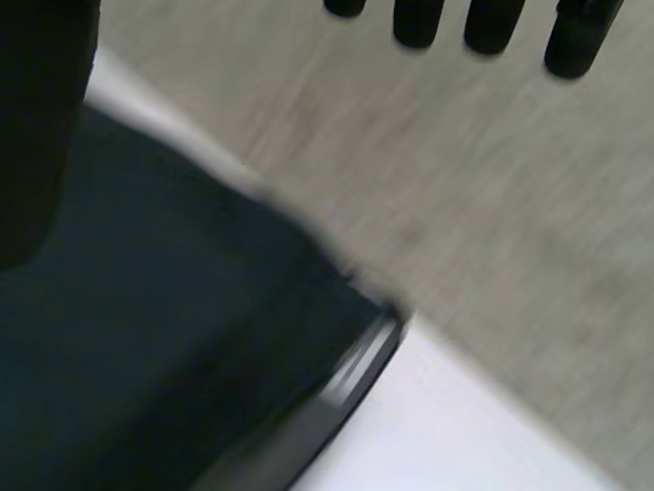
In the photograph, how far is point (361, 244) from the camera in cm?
62.8

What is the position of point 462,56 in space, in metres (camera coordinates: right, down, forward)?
(0.139, -0.194, 0.543)

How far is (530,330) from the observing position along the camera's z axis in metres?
0.565

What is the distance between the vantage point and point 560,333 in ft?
1.815

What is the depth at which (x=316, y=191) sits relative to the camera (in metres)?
0.643

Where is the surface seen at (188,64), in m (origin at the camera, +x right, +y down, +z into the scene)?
(-0.179, -0.234, 0.685)

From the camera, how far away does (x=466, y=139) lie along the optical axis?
556 mm

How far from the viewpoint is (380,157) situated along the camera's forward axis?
0.600 metres

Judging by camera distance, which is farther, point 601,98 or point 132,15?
point 132,15

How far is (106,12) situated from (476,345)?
2.127 ft

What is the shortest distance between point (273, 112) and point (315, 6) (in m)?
0.131

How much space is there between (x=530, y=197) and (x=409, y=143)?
0.138 metres

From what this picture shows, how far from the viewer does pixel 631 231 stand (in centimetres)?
51.2

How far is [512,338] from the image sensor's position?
0.574m

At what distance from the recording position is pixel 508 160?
54.3cm

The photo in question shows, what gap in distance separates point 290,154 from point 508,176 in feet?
0.834

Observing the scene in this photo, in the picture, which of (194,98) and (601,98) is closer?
(601,98)

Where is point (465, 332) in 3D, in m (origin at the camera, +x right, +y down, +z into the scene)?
(0.151, 0.094, 0.593)

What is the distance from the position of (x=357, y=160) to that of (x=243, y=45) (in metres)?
0.204

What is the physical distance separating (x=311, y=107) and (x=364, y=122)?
0.227 feet
